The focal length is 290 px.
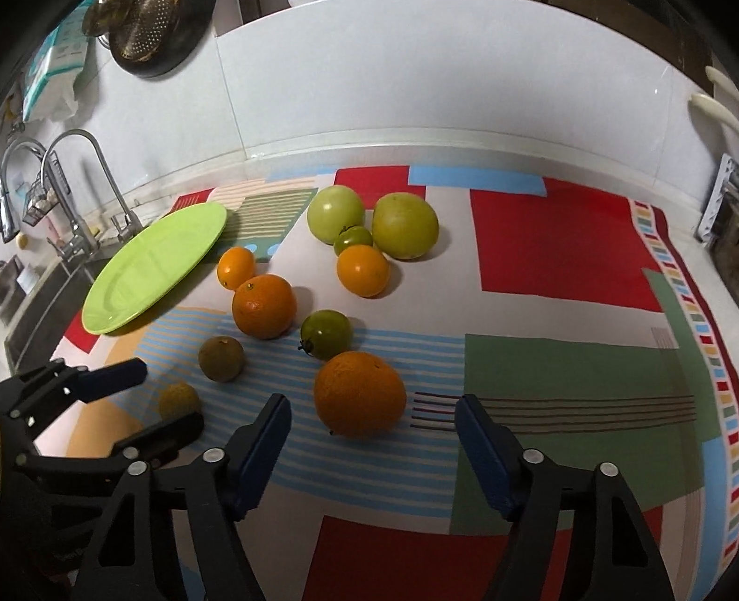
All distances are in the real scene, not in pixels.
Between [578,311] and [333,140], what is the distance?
324mm

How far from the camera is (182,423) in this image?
109mm

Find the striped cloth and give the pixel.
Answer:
[554, 259]

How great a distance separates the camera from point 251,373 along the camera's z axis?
159 mm

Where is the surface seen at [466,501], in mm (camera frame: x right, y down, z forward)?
(43, 87, 98)

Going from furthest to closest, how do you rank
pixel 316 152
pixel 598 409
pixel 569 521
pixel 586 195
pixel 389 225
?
pixel 316 152
pixel 586 195
pixel 389 225
pixel 598 409
pixel 569 521

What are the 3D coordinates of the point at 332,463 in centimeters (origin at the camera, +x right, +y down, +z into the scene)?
(-1.8, 7.6, 11.9)

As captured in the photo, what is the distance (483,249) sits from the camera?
0.214m

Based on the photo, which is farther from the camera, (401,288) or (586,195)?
(586,195)

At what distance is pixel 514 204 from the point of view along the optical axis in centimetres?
25.1

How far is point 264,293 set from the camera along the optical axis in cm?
16.0

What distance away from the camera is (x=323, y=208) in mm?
217

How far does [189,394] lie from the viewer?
5.32 inches

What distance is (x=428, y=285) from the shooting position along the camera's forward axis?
0.193 m

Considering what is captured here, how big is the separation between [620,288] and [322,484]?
9.95 inches

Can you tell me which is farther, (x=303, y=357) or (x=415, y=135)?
(x=415, y=135)

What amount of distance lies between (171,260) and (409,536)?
0.328 m

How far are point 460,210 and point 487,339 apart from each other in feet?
0.491
